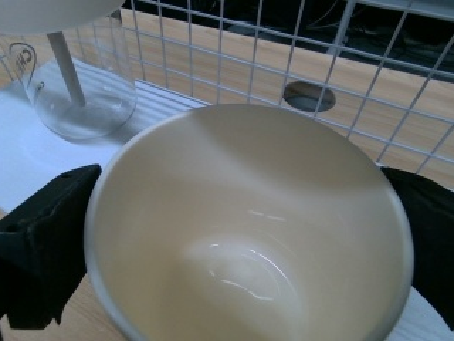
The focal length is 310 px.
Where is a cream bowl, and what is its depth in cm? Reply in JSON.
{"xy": [248, 246], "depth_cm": 12.2}
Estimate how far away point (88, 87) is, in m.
0.188
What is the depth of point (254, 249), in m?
0.120
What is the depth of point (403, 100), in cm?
28.5
